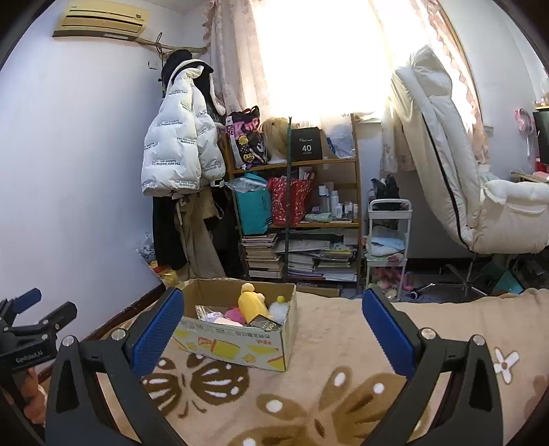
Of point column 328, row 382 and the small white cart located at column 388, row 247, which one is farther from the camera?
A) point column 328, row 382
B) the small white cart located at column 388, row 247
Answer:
B
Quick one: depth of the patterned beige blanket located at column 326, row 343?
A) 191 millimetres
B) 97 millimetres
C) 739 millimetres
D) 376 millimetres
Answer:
D
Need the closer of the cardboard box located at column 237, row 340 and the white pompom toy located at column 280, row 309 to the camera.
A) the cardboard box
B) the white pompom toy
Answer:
A
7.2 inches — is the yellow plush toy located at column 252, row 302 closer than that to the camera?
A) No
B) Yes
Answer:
A
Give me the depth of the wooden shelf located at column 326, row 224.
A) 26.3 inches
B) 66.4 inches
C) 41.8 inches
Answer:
C
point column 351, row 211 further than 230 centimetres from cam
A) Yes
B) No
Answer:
B
